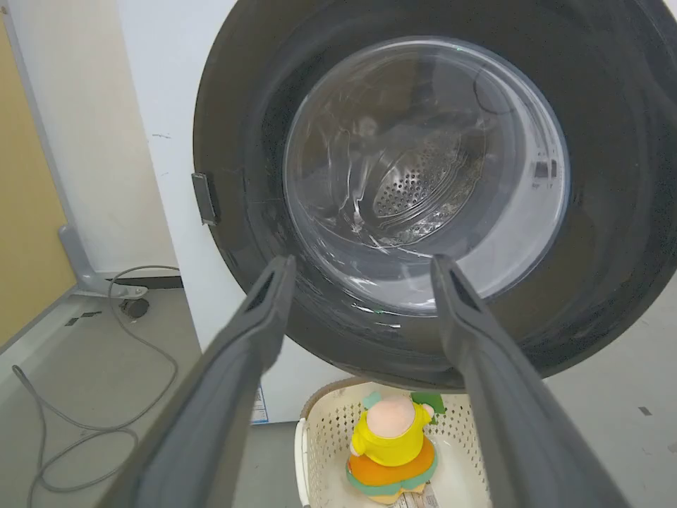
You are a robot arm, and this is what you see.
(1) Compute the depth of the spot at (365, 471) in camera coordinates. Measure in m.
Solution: About 0.527 m.
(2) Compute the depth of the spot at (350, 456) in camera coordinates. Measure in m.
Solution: About 0.556 m.
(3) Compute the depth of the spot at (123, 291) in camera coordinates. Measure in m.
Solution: About 1.039 m.
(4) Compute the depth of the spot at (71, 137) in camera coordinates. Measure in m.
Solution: About 0.916 m.
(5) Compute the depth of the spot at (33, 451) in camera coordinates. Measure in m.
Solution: About 0.662 m.
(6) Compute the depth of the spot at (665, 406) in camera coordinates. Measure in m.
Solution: About 0.630 m.
